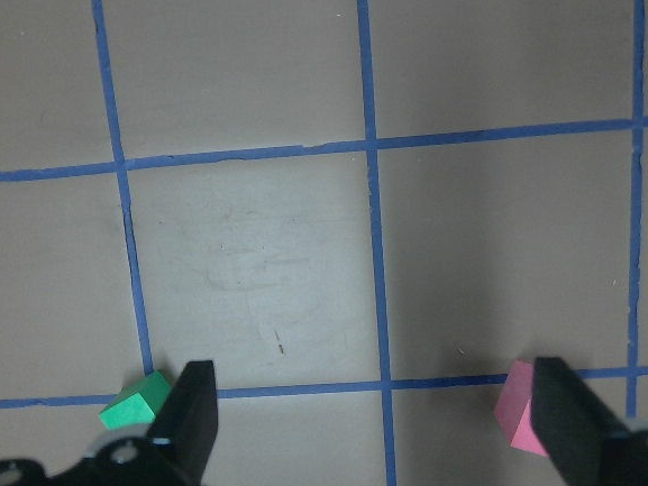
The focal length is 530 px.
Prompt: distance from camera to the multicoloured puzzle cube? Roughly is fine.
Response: There isn't a multicoloured puzzle cube in this view.

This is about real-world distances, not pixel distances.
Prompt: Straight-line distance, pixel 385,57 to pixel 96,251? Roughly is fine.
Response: It comes to 13 inches.

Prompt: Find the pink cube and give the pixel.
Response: 517,406

